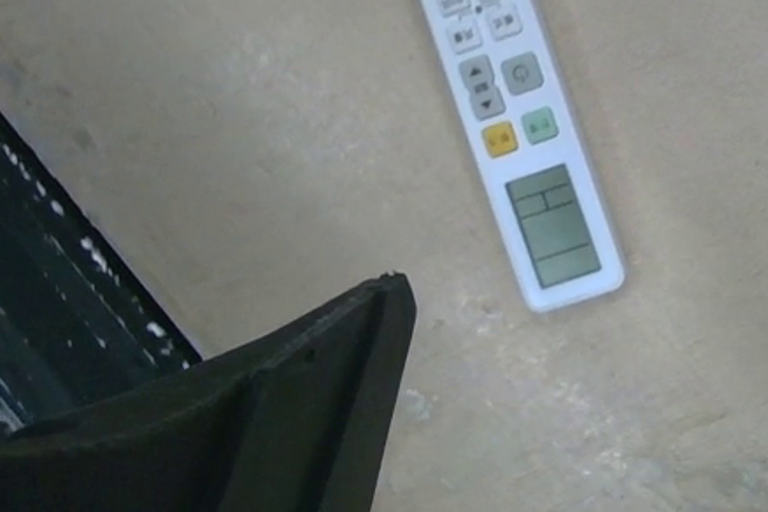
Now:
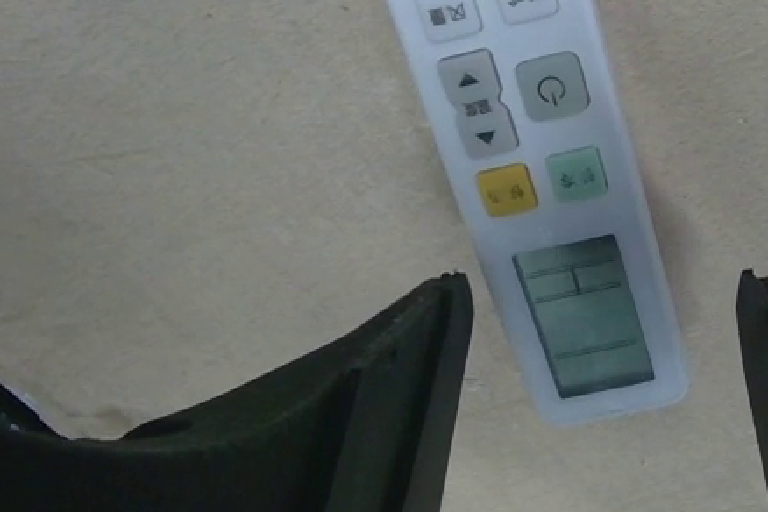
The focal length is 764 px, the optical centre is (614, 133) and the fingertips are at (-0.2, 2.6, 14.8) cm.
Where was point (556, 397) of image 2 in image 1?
[538, 288]
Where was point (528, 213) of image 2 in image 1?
[512, 153]
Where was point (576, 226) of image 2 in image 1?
[542, 160]
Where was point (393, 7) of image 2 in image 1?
[435, 35]
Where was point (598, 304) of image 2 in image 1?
[561, 217]
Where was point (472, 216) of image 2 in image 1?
[480, 158]
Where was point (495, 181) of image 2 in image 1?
[492, 132]
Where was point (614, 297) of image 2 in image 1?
[570, 211]
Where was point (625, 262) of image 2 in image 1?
[574, 184]
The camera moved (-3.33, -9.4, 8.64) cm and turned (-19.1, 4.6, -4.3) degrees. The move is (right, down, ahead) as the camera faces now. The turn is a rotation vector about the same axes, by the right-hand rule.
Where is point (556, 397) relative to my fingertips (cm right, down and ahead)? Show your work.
Match in image 1: (538, 288)
Lens distortion: small
With the camera's turn undone = (538, 288) rotated by (19.1, -4.6, 4.3) degrees = (474, 23)
Disparity in y = 23 - 397 = -374 px
Pixels from centre = 23 - 133 = -110 px
Depth = (focal length * move down - pixels from centre * move ahead) / disparity = (764 * (-9.4) - (-110) * 8.64) / (-374) = (-7181.6 - (-950.4)) / (-374) = -6231.2 / (-374) = 16.7 cm
Right of the camera = (x - centre x) * depth / focal length = (556 - 614) * 16.7 / 764 = -1.3 cm
Down from the camera = (y - centre y) * depth / focal length = (397 - 133) * 16.7 / 764 = 5.8 cm
Offset = (right, down, depth) - fingertips = (-1.3, 5.8, 16.7) - (-0.2, 2.6, 14.8) = (-1.1, 3.2, 1.9) cm
Between the fingers? no
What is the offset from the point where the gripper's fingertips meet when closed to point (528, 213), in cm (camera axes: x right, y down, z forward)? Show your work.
Match in image 1: (512, 153)
Lens distortion: small
With the camera's turn undone = (512, 153) rotated by (19.1, -4.6, 4.3) degrees = (450, -122)
Disparity in y = -122 - 213 = -335 px
Pixels from centre = -122 - 133 = -255 px
Depth = (focal length * move down - pixels from centre * move ahead) / disparity = (764 * (-9.4) - (-255) * 8.64) / (-335) = (-7181.6 - (-2203.2)) / (-335) = -4978.4 / (-335) = 14.9 cm
Right of the camera = (x - centre x) * depth / focal length = (528 - 614) * 14.9 / 764 = -1.7 cm
Down from the camera = (y - centre y) * depth / focal length = (213 - 133) * 14.9 / 764 = 1.6 cm
Offset = (right, down, depth) - fingertips = (-1.7, 1.6, 14.9) - (-0.2, 2.6, 14.8) = (-1.5, -1.0, 0.1) cm
Between the fingers? maybe
